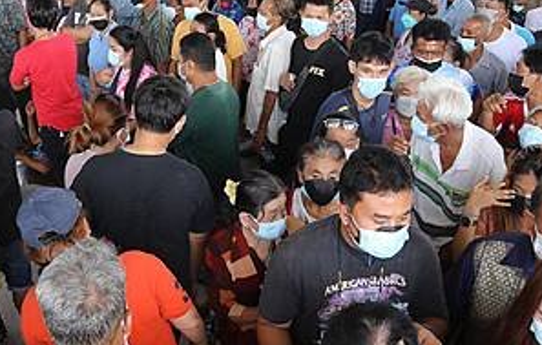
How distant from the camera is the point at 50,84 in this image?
15.0ft

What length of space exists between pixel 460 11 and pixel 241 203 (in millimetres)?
5105

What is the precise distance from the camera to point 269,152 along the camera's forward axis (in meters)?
5.39

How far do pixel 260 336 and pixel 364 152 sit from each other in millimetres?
791

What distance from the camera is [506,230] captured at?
9.42ft

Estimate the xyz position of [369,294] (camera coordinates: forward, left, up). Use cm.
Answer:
(235, -35, -44)

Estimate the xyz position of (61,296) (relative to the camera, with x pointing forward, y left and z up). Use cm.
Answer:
(151, 52, -31)

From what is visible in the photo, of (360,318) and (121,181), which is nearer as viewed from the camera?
(360,318)

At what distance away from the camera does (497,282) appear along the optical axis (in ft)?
8.22

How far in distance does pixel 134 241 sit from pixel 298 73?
2349mm

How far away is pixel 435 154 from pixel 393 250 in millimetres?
1229

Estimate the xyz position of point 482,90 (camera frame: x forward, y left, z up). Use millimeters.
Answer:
(5093, -1563, 611)

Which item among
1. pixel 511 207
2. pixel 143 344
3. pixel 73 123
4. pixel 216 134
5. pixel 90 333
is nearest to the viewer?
pixel 90 333

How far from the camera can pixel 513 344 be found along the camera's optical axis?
209 cm

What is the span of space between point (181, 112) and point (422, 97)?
1.28 m

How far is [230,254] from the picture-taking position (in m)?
2.69

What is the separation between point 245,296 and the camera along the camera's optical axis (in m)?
2.73

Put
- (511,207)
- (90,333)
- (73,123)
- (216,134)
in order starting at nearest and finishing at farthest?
(90,333)
(511,207)
(216,134)
(73,123)

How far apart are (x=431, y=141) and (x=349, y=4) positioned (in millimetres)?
5004

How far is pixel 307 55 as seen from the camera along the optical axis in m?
4.80

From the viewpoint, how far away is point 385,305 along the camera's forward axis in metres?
1.87

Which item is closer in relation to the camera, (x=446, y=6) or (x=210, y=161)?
(x=210, y=161)
